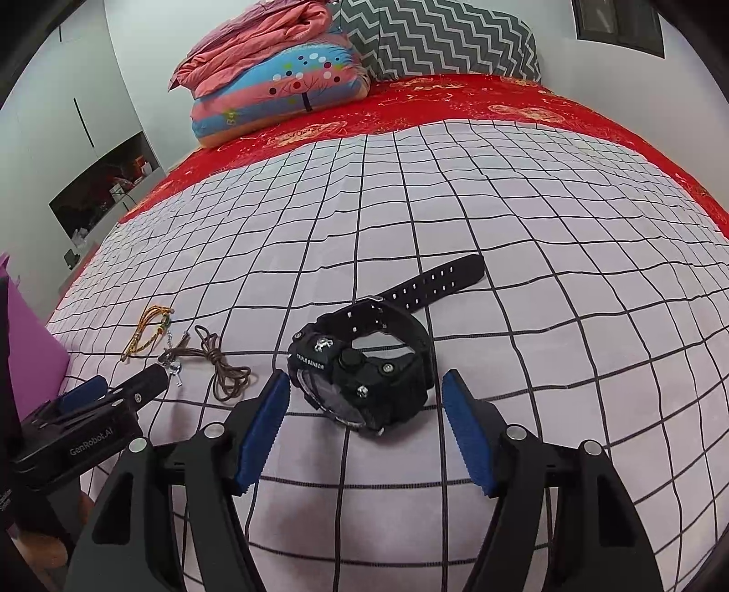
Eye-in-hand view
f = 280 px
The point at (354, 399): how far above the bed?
3.7 cm
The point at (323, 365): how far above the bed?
4.7 cm
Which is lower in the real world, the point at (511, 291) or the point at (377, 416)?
the point at (511, 291)
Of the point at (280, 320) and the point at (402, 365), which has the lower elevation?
the point at (280, 320)
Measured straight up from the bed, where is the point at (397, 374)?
4.0 cm
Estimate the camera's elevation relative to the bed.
13.3 cm
